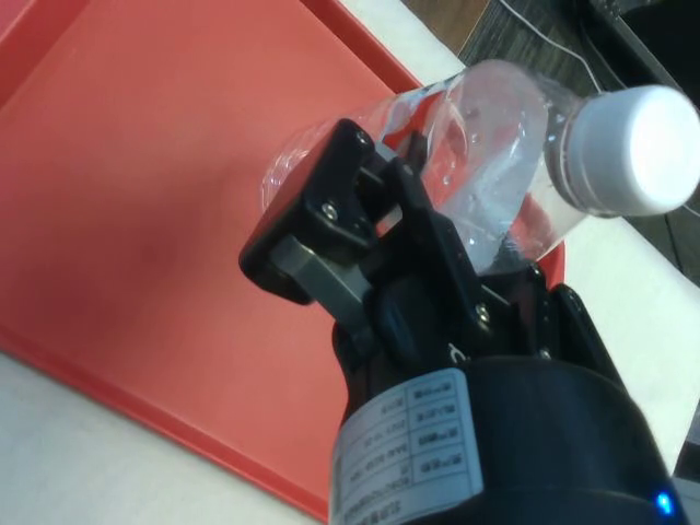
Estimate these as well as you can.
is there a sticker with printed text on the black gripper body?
Yes, there's a pale label with printed text on it.

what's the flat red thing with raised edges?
It's a red tray.

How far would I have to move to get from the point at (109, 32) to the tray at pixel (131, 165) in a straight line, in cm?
6.7

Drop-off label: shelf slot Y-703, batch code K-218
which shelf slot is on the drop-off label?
Slot Y-703

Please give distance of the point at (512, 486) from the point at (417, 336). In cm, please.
4.2

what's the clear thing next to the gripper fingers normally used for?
It's a bottle, normally used for holding drinks such as water.

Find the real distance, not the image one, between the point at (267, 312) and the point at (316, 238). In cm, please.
23.7

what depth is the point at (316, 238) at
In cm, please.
14.8

